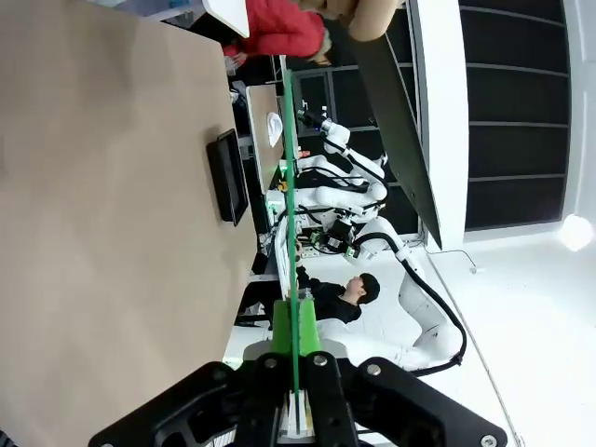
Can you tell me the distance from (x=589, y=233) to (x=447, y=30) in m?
2.966

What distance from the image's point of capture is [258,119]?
1.816 m

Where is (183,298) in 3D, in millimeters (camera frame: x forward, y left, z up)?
(465, 165, -101)

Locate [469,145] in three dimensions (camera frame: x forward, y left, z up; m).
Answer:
(4.365, -2.493, 1.200)

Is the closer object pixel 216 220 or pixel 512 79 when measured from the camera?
pixel 216 220

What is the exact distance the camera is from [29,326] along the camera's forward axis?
0.182 meters

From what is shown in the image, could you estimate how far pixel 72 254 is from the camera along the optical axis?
0.245 metres

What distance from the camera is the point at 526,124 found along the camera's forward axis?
412.3 centimetres

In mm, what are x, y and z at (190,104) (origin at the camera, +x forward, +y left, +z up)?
(549, 189, 218)

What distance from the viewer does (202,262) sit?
552 millimetres

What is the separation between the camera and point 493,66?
3784mm

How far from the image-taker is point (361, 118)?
444.8 centimetres

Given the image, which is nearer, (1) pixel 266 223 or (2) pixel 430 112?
(1) pixel 266 223

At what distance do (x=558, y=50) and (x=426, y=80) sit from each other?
8.160ft

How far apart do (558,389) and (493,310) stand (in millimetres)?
1378

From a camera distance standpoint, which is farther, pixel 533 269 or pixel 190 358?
pixel 533 269

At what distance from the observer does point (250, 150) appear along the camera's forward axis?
6.063 feet

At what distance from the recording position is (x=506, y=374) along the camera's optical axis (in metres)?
2.645

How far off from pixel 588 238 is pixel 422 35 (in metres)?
3.036

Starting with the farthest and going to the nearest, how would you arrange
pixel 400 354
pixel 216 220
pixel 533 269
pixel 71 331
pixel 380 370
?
pixel 533 269, pixel 400 354, pixel 216 220, pixel 71 331, pixel 380 370

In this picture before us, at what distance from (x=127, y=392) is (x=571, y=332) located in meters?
4.248

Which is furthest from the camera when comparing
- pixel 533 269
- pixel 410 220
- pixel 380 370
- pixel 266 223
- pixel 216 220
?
pixel 410 220

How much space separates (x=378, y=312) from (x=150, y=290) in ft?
13.044
